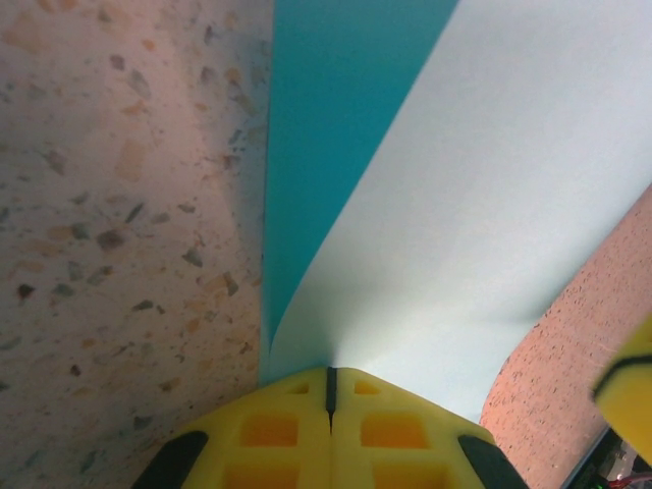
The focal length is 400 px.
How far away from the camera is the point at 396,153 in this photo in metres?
0.084

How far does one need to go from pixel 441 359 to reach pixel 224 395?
7.6 cm

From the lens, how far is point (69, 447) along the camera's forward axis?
0.060 meters

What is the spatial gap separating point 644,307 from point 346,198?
0.362 metres

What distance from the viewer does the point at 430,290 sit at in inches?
4.29

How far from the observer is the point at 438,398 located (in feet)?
0.445

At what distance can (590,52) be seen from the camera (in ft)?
0.392

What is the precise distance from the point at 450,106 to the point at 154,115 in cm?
6.4

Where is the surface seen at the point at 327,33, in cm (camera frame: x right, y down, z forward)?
(0.0, -3.5, 6.5)

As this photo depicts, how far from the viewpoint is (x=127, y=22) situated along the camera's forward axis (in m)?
0.049

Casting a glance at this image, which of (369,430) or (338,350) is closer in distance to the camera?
(369,430)

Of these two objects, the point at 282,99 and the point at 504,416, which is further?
the point at 504,416

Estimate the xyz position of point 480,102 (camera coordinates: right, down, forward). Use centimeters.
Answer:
(3.7, -3.4, 9.5)

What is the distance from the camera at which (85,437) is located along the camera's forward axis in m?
0.061

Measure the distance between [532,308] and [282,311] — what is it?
0.128 m

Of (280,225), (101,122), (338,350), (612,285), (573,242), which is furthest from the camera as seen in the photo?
(612,285)

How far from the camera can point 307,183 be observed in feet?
0.240
